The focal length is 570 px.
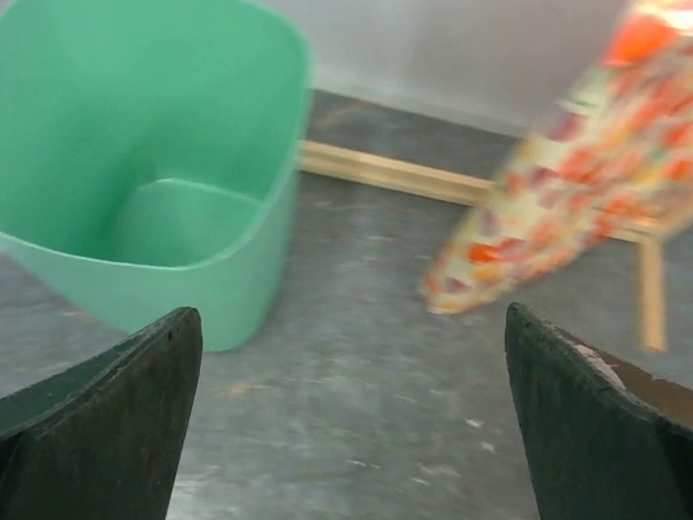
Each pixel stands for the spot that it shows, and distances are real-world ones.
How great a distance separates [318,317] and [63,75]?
0.311 meters

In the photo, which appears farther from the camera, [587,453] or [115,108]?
[115,108]

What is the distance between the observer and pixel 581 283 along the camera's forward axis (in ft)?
2.052

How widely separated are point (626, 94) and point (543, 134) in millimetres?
46

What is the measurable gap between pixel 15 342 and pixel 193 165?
24.1 centimetres

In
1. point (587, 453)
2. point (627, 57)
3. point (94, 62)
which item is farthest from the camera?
point (94, 62)

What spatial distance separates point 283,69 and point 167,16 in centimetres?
9.8

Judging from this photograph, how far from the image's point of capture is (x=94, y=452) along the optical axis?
9.0cm

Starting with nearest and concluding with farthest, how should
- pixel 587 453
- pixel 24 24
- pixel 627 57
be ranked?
pixel 587 453 < pixel 627 57 < pixel 24 24

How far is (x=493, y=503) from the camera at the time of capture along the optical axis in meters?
0.529

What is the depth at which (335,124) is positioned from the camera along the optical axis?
67.4 centimetres

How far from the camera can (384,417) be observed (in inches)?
21.62

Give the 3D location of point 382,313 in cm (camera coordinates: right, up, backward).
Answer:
(3.7, -5.5, -58.9)

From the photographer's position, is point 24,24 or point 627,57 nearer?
point 627,57

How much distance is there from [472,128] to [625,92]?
1.358ft

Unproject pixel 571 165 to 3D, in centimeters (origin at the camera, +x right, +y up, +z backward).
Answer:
(13.4, 5.6, -33.3)

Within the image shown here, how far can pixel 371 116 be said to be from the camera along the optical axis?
684mm

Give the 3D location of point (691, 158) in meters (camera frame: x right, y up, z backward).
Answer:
(0.324, 0.095, -0.522)

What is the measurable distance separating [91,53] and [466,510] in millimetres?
505

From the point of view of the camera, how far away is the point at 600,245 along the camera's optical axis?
646 mm

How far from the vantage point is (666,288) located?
63.4 cm

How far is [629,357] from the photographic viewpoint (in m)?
0.597
